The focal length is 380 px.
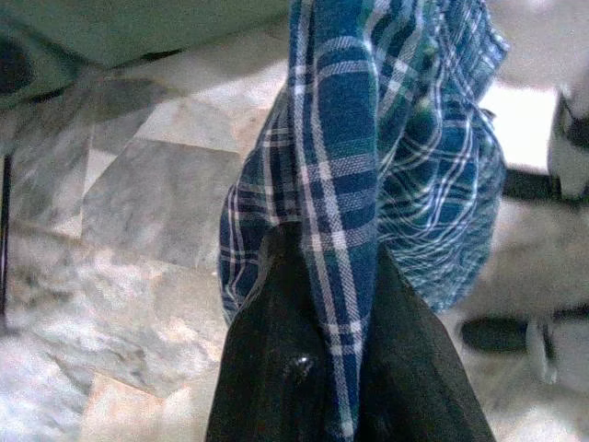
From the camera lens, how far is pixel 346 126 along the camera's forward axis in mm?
63

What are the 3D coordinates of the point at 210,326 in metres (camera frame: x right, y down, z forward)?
(-0.194, 0.234, 0.822)

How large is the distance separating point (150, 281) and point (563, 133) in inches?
32.94

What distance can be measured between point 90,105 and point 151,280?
0.530 m

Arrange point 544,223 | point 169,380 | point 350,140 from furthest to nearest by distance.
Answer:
point 169,380, point 544,223, point 350,140

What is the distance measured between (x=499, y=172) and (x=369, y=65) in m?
0.145

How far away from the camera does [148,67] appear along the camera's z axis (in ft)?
3.249

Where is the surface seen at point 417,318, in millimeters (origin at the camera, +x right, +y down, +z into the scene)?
(20, 16, 62)

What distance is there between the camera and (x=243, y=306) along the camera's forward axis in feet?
0.224

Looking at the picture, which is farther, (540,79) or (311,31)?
(540,79)

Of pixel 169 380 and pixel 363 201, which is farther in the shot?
pixel 169 380

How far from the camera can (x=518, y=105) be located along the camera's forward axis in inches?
28.78

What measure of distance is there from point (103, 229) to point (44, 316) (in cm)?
27.4

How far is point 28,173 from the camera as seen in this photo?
1.045 meters

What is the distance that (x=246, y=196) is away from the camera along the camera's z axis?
11.5 cm

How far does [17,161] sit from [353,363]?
130.7cm

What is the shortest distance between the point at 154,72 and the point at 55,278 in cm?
59.8

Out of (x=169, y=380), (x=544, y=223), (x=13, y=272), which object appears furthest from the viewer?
(x=13, y=272)

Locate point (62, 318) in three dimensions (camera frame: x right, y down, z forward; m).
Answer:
(-0.599, 0.248, 0.941)

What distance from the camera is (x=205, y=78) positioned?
93.7 centimetres

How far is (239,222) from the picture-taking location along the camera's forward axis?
4.71 inches

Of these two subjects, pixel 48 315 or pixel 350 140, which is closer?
pixel 350 140

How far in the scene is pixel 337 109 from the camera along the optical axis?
0.064 meters
